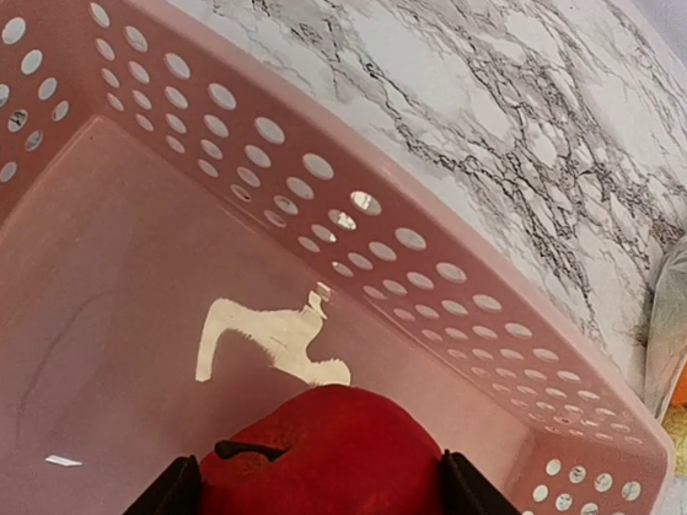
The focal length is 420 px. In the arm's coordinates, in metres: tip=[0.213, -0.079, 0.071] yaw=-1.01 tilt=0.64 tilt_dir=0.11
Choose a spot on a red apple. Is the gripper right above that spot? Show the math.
Red apple: at (336, 472)
Spot straight below the gripper: (318, 478)
Gap right in the picture ≈ -0.003 m
Gap up in the picture ≈ 0.009 m
Picture right, in the arm's axes = (cos(yaw), sin(yaw)) = (cos(-1.01), sin(-1.01)) = (0.532, -0.847)
Picture up, in the arm's axes = (-sin(yaw), cos(yaw)) = (0.847, 0.532)
Move = gap right × picture right + gap up × picture up = -0.003 × (0.532, -0.847) + 0.009 × (0.847, 0.532) = (0.006, 0.007) m
Goal = tip + move = (0.213, -0.079) + (0.006, 0.007) = (0.219, -0.072) m
Distance to move = √(0.006² + 0.007²) = 0.009 m
Lined up (within 0.02 m)? 0.009 < 0.02, so yes
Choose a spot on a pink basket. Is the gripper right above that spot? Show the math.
Pink basket: at (161, 247)
Spot straight below the gripper: (318, 478)
Gap right in the picture ≈ -0.042 m
Gap up in the picture ≈ 0.068 m
Picture right, in the arm's axes = (cos(yaw), sin(yaw)) = (cos(-1.01), sin(-1.01)) = (0.532, -0.847)
Picture up, in the arm's axes = (-sin(yaw), cos(yaw)) = (0.847, 0.532)
Move = gap right × picture right + gap up × picture up = -0.042 × (0.532, -0.847) + 0.068 × (0.847, 0.532) = (0.035, 0.072) m
Goal = tip + move = (0.213, -0.079) + (0.035, 0.072) = (0.248, -0.007) m
Distance to move = √(0.035² + 0.072²) = 0.080 m
Lined up (within 0.02 m)? 0.080 ≥ 0.02, so no
